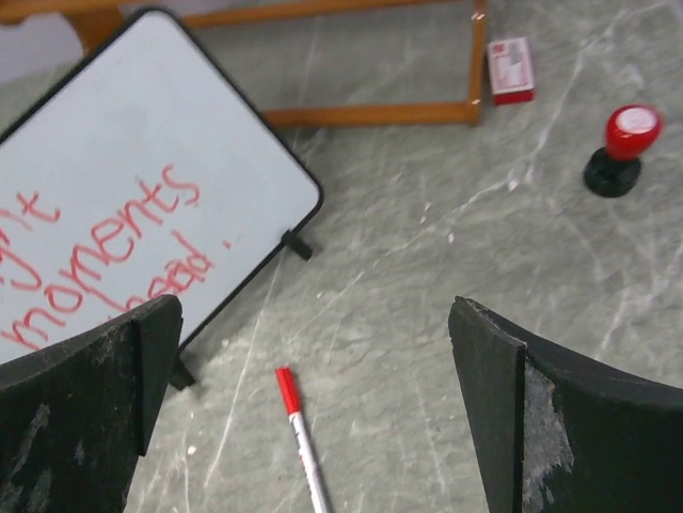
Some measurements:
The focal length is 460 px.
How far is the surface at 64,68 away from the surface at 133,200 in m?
Roughly 0.462 m

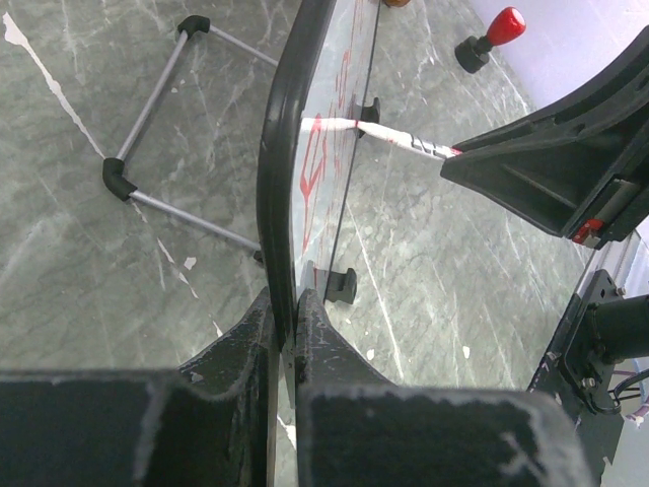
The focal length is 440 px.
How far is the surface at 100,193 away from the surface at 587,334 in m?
Roughly 0.493 m

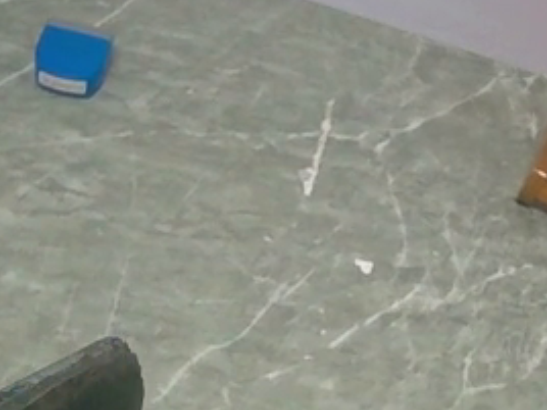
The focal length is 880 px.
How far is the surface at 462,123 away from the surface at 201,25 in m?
Roughly 0.211 m

